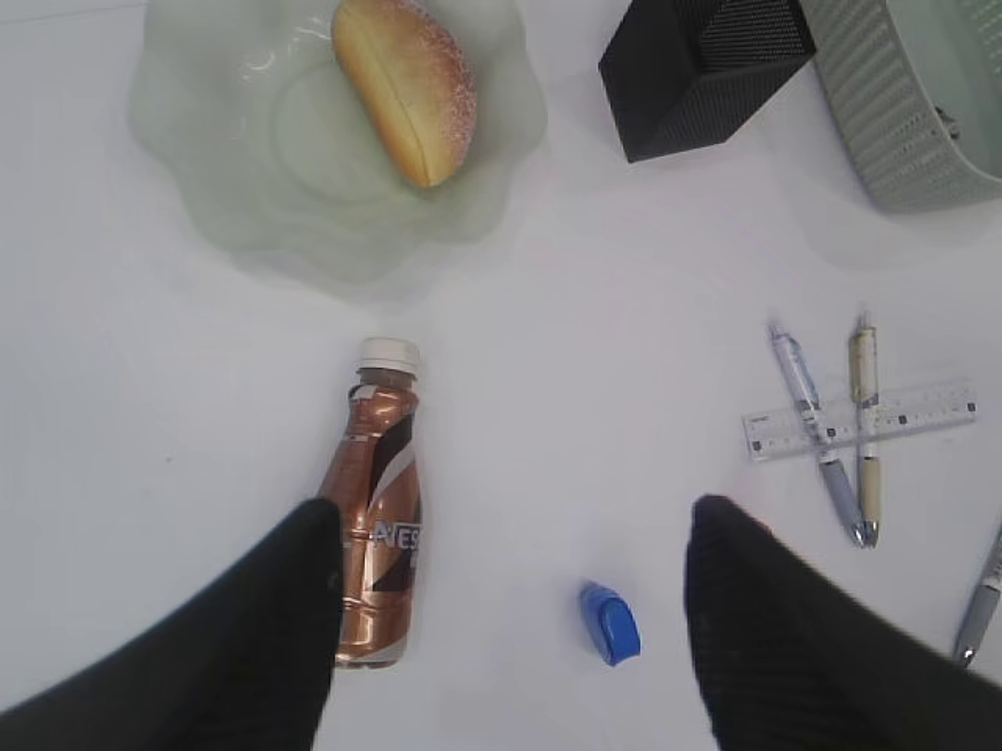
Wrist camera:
[request] Approaching the blue sharpener to sweep it over to the bottle at (370, 484): come at it from the left or right, in camera terms?
[reply] right
[request] In a coordinate system for this image where y increases upward, would the bottle at (370, 484) get a lower y value than the blue sharpener?
[reply] no
[request] To nest the bottle at (370, 484) onto the blue sharpener, which horizontal direction must the bottle at (370, 484) move as the camera sees it: left or right?
[reply] right
[request] If each object's y is its pixel distance from the top edge of the image, which is nearer zero, the bottle at (370, 484) or the blue sharpener?
[reply] the bottle
